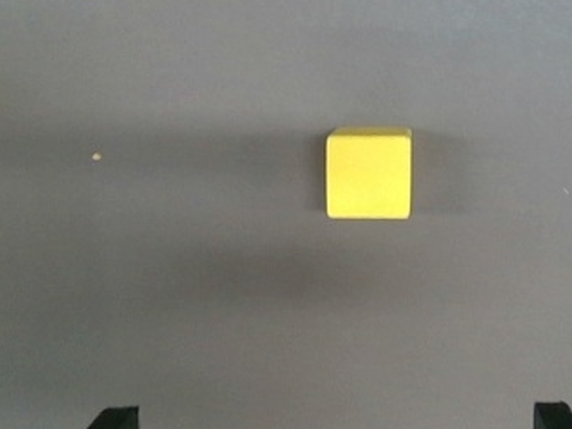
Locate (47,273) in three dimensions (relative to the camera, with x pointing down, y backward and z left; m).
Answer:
(0.041, -0.501, 0.166)

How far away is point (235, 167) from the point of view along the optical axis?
456 millimetres

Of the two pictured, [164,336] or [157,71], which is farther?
[164,336]

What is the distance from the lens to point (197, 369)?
49.9 cm

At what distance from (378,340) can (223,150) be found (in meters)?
0.17

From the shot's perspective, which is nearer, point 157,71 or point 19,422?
point 157,71

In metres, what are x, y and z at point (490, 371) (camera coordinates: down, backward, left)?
(0.110, -0.458, -0.143)

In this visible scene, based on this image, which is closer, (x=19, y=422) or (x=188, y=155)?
(x=188, y=155)

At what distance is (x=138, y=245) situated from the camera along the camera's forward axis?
19.01 inches

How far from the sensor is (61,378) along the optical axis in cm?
52.0

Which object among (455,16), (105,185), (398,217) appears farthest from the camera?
(105,185)

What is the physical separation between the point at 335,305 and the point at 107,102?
206mm

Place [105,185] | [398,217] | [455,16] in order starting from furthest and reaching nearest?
[105,185] > [398,217] > [455,16]

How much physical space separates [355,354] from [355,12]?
233mm

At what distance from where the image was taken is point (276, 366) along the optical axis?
487 millimetres

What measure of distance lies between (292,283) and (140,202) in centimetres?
11.7

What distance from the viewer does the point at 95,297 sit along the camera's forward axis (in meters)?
0.50

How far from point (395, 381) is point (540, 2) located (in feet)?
0.90

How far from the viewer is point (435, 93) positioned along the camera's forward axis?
0.42m

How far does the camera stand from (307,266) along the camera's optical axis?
0.46m

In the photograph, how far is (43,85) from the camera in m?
0.47

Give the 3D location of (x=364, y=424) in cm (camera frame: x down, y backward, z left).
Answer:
(15.1, -48.5, -5.7)

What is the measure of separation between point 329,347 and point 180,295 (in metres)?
0.11
